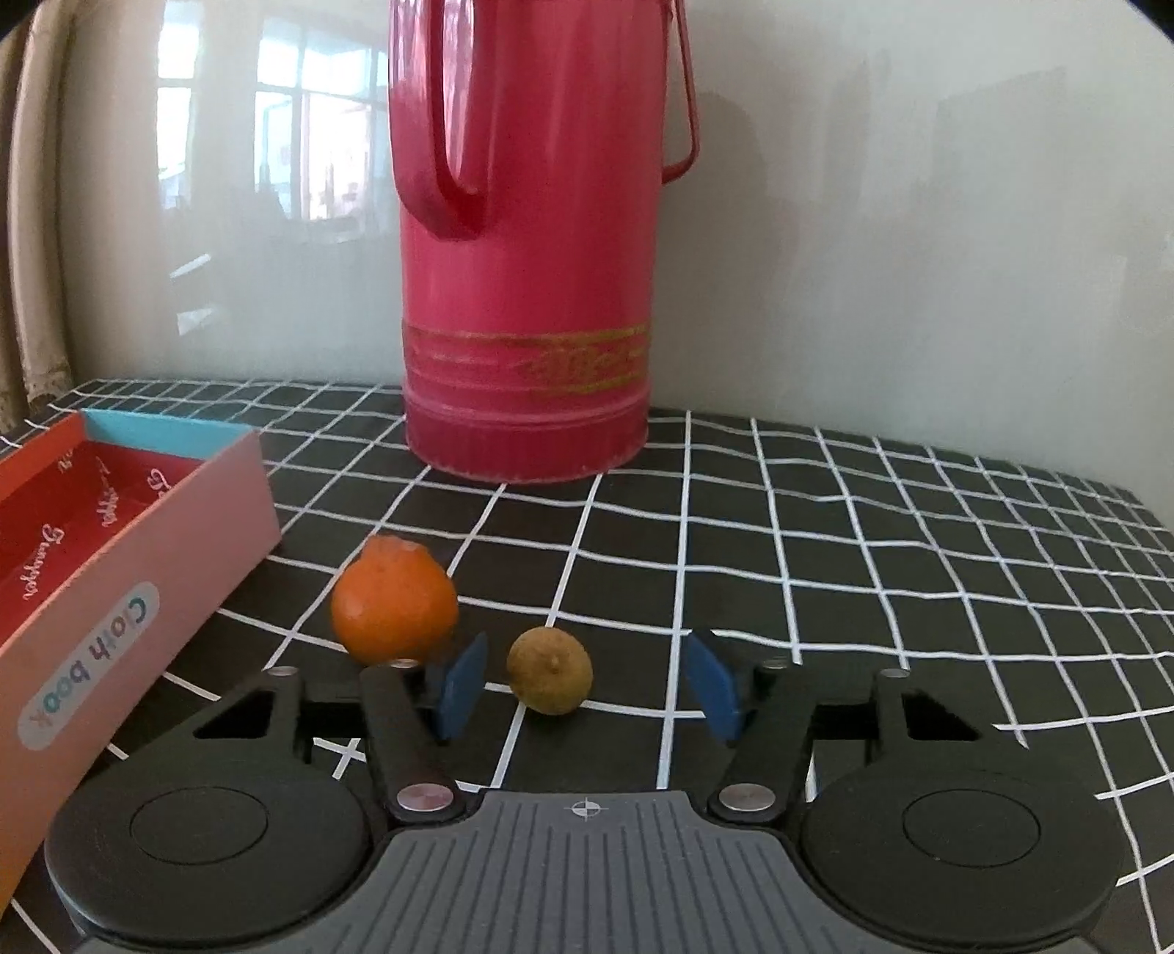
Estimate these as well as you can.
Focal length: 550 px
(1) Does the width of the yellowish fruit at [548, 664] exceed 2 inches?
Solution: no
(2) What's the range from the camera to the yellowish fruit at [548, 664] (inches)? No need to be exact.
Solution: Close to 6 inches.
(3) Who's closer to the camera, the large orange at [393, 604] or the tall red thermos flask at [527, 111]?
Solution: The large orange is the nearer one.
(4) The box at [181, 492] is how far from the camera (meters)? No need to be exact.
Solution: Roughly 0.16 meters.
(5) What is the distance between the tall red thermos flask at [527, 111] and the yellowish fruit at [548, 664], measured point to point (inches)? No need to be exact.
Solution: Around 9 inches.
